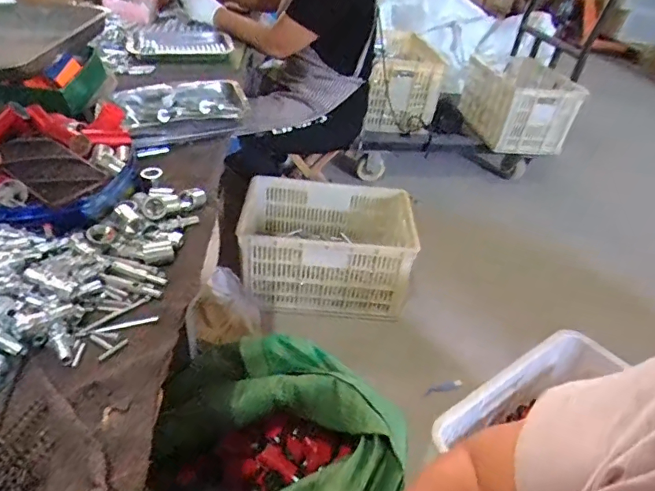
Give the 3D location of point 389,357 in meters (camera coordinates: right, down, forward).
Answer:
(0.193, 0.351, 1.432)

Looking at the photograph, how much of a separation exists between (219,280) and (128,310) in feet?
2.478

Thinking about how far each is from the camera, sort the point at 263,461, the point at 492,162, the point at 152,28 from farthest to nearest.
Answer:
the point at 492,162
the point at 152,28
the point at 263,461

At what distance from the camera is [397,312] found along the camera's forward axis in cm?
135.3

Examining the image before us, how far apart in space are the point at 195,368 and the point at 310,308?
1.977ft

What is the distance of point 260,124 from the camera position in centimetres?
144.4

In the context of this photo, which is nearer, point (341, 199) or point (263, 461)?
point (263, 461)

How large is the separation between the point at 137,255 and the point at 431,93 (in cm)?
173.4

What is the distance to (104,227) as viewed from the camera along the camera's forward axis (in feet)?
1.822

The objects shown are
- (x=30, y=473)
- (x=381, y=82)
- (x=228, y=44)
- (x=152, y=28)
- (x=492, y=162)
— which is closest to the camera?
(x=30, y=473)

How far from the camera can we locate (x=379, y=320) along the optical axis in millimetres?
1363

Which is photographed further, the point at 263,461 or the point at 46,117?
the point at 263,461

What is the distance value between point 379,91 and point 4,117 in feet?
4.896

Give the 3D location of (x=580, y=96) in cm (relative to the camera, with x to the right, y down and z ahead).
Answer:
(98.5, -57.9, 178.6)

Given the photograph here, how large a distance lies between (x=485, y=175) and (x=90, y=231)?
1.861 metres

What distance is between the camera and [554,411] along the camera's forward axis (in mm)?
292

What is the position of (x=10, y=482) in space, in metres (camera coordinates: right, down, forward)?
(-0.229, 0.171, 0.332)

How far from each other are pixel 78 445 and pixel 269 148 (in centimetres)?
133.0

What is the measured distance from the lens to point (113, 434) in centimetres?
37.3

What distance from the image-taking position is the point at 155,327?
47.8 centimetres

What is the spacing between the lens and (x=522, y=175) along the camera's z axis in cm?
206.6

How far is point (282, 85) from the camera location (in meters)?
1.594
